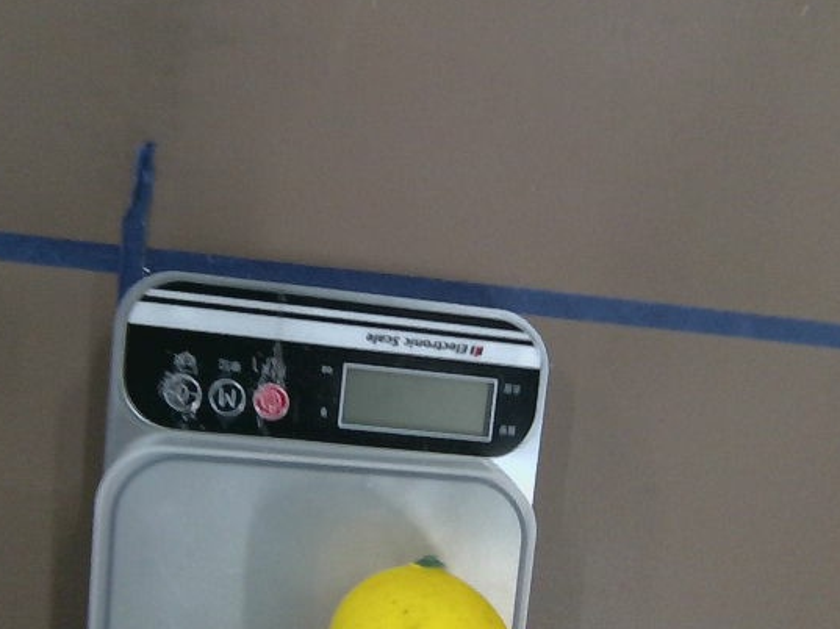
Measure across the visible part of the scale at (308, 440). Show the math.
Actual span ≈ 14.3 cm
Edge pixels: (95, 504), (533, 540)
Apparent span = √((533 − 95)² + (540 − 504)²) = 439 px
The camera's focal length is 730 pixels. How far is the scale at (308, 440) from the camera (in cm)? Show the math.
Distance = focal length × actual span ÷ apparent span = 730 × 14.3 ÷ 439 = 23.8 cm
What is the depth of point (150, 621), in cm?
23.1
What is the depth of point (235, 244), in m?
0.26
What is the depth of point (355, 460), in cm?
23.8
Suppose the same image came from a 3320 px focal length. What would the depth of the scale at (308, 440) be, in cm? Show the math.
Distance = focal length × actual span ÷ apparent span = 3320 × 14.3 ÷ 439 = 108.1 cm
